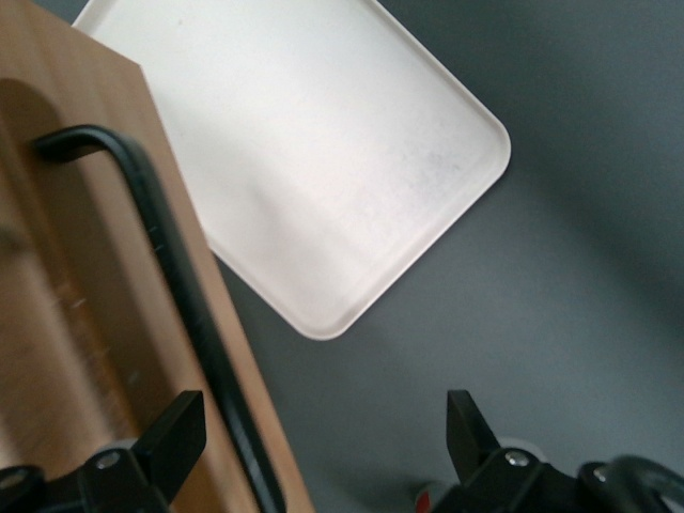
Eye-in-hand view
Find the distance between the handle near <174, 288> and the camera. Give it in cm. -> 15.8 centimetres.
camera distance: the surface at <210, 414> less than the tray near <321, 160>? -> Yes.
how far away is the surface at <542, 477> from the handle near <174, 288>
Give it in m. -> 0.134 metres.
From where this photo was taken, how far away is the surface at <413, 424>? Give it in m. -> 0.428 metres.
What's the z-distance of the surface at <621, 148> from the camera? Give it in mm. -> 366 millimetres.
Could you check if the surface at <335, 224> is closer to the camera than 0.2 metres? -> No.
